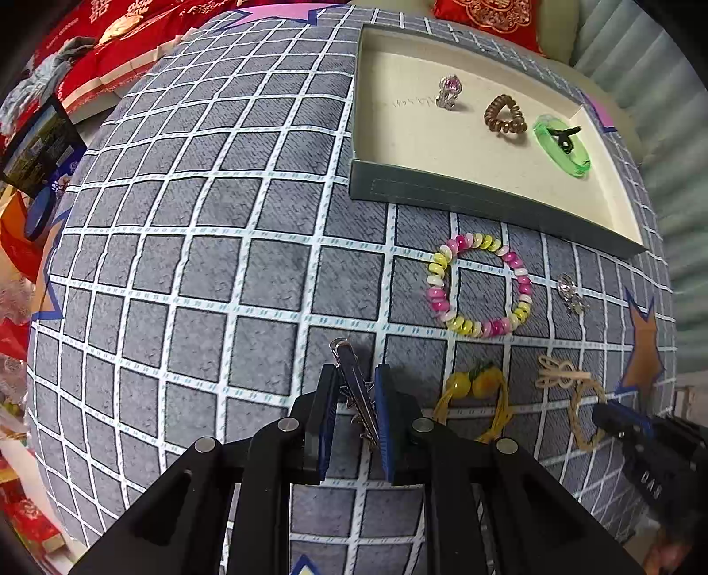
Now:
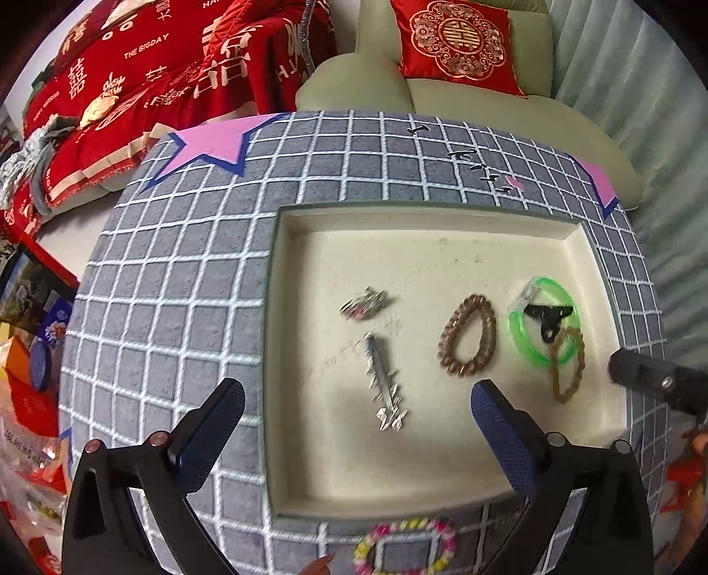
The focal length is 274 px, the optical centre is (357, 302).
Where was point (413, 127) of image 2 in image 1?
[451, 29]
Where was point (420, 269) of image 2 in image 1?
[464, 83]
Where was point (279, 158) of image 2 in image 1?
[346, 20]
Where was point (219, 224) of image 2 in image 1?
[297, 42]
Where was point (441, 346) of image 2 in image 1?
[487, 112]
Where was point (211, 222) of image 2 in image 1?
[289, 41]
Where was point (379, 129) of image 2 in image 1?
[425, 24]
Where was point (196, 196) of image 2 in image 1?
[272, 31]
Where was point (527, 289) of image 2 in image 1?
[545, 116]
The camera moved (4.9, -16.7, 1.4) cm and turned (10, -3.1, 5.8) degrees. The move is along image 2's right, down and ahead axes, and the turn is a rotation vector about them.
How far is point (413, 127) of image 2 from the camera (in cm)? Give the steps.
In image 1: (451, 29)
Lens distortion: too large to triangulate
Depth ≈ 28.7 cm
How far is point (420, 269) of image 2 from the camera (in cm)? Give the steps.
In image 1: (464, 83)
Lens distortion: too large to triangulate
Depth ≈ 20.8 cm
